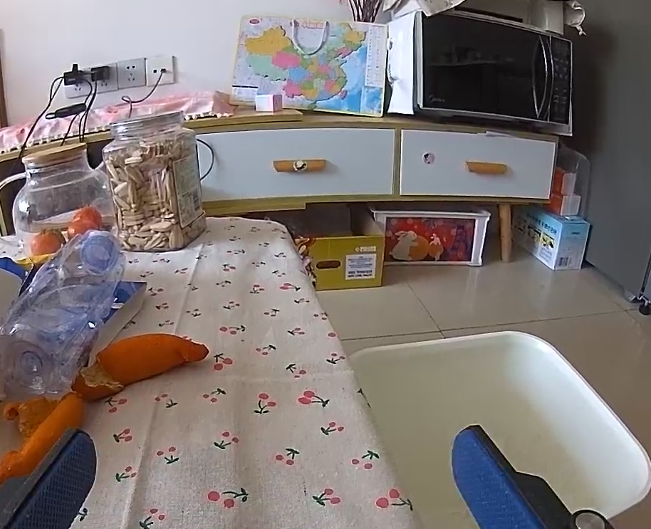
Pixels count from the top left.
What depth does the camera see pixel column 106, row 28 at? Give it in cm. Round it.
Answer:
105 cm
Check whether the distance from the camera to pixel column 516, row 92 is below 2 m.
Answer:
yes
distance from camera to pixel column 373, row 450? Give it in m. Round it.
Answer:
0.22 m
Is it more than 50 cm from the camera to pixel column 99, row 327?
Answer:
no
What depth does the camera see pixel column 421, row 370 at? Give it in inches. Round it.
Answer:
16 in
